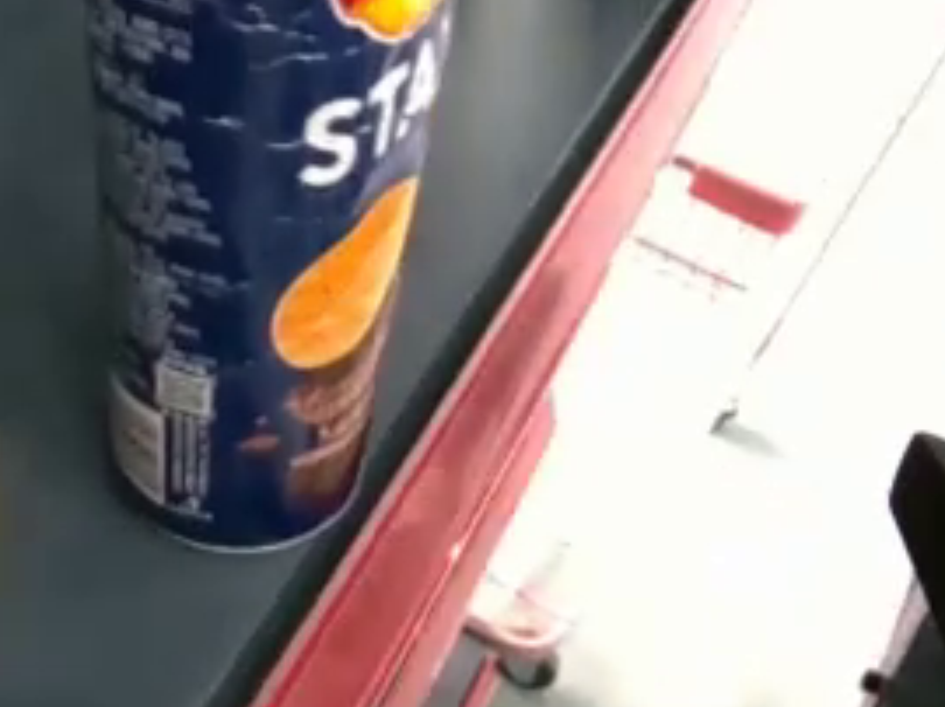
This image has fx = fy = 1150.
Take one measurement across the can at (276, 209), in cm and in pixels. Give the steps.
Real size ≈ 6.1 cm
Endpoints: (103, 209), (414, 209)
Apparent size = 414 - 103 = 311 px
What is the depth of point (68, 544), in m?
0.290
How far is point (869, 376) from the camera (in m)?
1.781
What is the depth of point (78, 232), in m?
0.357
